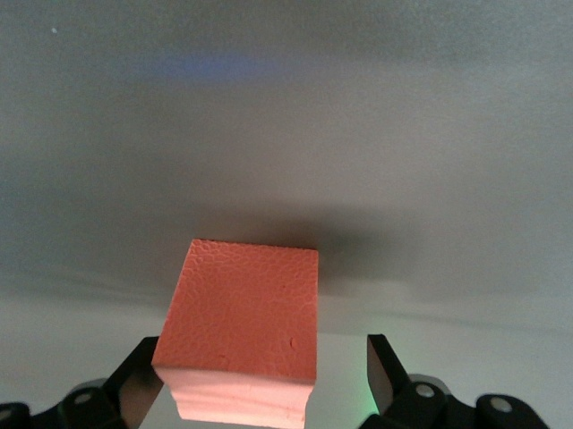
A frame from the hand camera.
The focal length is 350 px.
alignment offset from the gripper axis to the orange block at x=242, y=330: left 0.7 centimetres / up 2.0 centimetres
